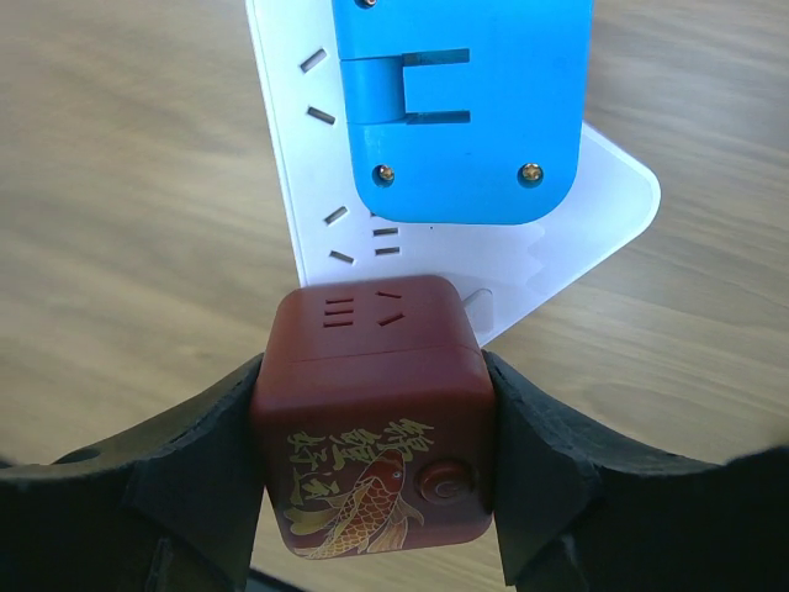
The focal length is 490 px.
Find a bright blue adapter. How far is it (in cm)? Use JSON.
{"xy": [466, 89], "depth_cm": 9.7}
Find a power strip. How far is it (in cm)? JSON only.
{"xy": [506, 270], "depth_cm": 14.7}
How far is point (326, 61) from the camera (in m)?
0.115
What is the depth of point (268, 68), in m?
0.117
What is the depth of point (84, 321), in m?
0.315
